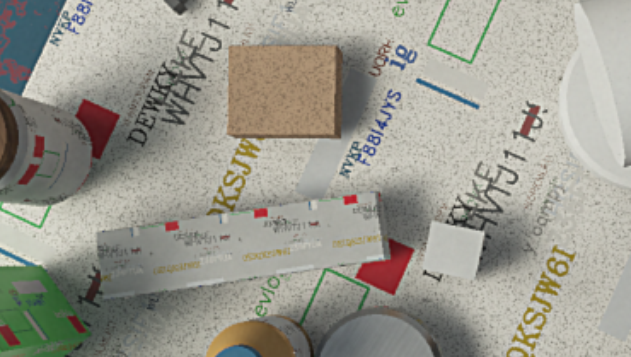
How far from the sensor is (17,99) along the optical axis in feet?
2.385

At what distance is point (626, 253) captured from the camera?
76.5 cm

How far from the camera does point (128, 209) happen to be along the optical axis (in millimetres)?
821

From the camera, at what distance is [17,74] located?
157.1cm

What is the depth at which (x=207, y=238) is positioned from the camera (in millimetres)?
772

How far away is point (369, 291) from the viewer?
0.791 metres

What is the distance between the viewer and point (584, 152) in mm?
740
